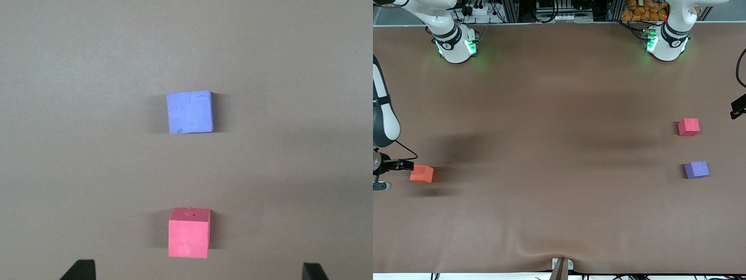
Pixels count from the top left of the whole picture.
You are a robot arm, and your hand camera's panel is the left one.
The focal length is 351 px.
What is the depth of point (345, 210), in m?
0.580
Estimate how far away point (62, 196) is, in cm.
58.7
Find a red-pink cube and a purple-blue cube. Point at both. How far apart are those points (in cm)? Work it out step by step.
Red-pink cube: at (190, 233), depth ≈ 53.2 cm
Purple-blue cube: at (190, 112), depth ≈ 50.3 cm
Gap across the image ≈ 18.1 cm
Depth gap = 53.2 − 50.3 = 2.9 cm
Distance = √(gap across the image² + depth gap²) = √(18.1² + 2.9²) = 18.3 cm
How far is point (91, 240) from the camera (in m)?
0.598
